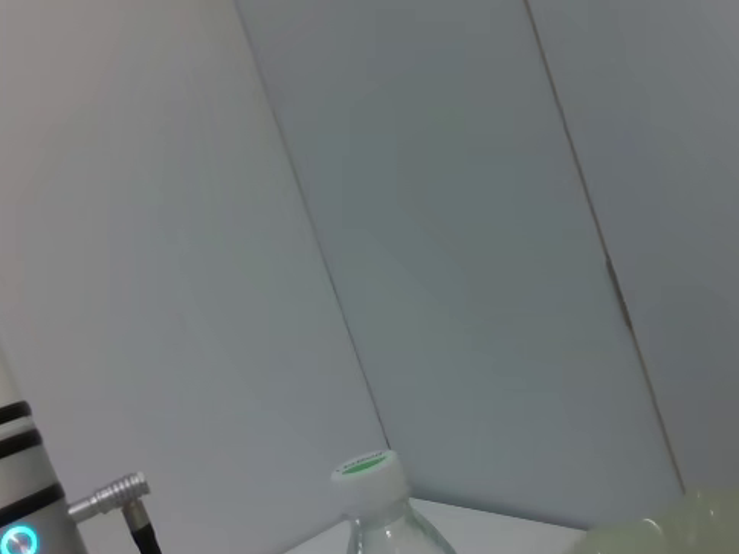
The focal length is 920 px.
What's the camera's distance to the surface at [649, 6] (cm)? 50.4 cm
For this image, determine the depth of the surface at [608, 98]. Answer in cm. 54.9 cm
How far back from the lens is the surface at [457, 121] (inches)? 26.6 in
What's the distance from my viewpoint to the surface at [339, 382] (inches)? 36.3 in
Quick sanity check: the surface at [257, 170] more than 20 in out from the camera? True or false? true
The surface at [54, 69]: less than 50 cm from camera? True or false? false
